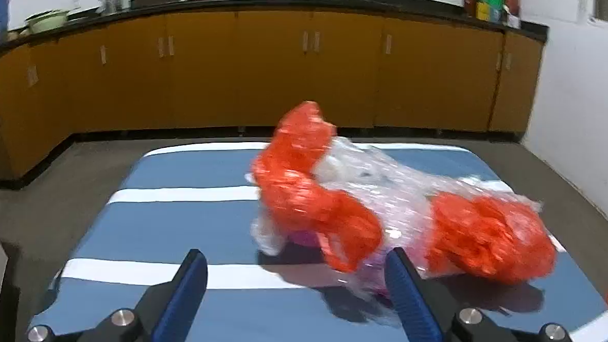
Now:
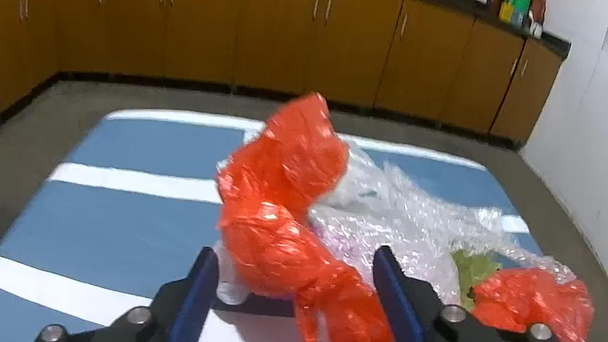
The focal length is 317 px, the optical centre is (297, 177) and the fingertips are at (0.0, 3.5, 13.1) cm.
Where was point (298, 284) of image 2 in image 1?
[315, 212]
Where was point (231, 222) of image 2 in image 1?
[267, 185]
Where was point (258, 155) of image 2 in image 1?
[279, 145]
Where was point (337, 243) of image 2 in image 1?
[339, 187]
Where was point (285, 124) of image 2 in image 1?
[295, 123]
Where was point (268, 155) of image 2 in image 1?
[286, 142]
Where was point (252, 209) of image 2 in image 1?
[278, 175]
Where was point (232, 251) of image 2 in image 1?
[270, 203]
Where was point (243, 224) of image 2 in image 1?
[274, 184]
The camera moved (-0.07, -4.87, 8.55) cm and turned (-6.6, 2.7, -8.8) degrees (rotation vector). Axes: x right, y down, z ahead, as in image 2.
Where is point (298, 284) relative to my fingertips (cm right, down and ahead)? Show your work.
In image 1: (315, 212)
Lens distortion: small
Without the rotation = (315, 212) rotated by (6.6, -2.7, 8.8) degrees = (297, 177)
Shift in y = 177 - 284 = -107 px
Pixels from centre = 177 - 177 = 0 px
Depth = (focal length × move down - pixels from centre × move ahead) / shift = (317 × (-4.87) - 0 × 8.55) / (-107) = (-1543.79 - 0) / (-107) = -1543.79 / (-107) = 14.4 cm
Right of the camera = (x - centre x) × depth / focal length = (298 - 297) × 14.4 / 317 = 0.0 cm
Down from the camera = (y - centre y) × depth / focal length = (284 - 177) × 14.4 / 317 = 4.9 cm
From the fingertips = (right, down, depth) - fingertips = (0.0, 4.9, 14.4) - (0.0, 3.5, 13.1) = (0.0, 1.4, 1.3) cm
Is that point where the fingertips would close? no
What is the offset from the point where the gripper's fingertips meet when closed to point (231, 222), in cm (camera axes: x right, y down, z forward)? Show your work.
In image 1: (267, 185)
Lens distortion: small
Without the rotation = (267, 185) rotated by (6.6, -2.7, 8.8) degrees = (254, 143)
Shift in y = 143 - 222 = -79 px
Pixels from centre = 143 - 177 = -34 px
Depth = (focal length × move down - pixels from centre × move ahead) / shift = (317 × (-4.87) - (-34) × 8.55) / (-79) = (-1543.79 - (-290.7)) / (-79) = -1253.09 / (-79) = 15.9 cm
Right of the camera = (x - centre x) × depth / focal length = (231 - 297) × 15.9 / 317 = -3.3 cm
Down from the camera = (y - centre y) × depth / focal length = (222 - 177) × 15.9 / 317 = 2.3 cm
From the fingertips = (right, down, depth) - fingertips = (-3.3, 2.3, 15.9) - (0.0, 3.5, 13.1) = (-3.3, -1.2, 2.8) cm
Is that point where the fingertips would close? no
